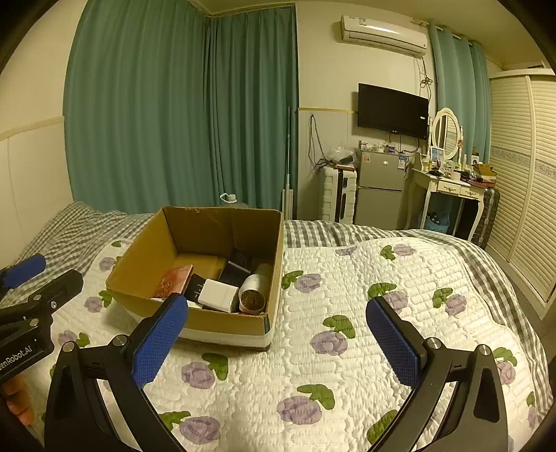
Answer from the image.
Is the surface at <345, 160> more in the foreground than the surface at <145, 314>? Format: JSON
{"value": false}

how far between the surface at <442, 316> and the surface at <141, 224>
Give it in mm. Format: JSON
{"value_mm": 704}

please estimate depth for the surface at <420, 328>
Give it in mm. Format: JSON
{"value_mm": 231}

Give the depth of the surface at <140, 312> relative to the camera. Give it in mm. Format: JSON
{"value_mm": 219}

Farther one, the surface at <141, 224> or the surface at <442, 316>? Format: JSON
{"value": "surface at <141, 224>"}

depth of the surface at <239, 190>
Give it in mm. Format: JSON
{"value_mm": 2233}

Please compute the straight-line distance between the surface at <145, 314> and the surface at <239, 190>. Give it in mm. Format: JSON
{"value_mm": 2105}

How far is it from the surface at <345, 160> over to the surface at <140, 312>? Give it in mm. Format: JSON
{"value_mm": 1653}

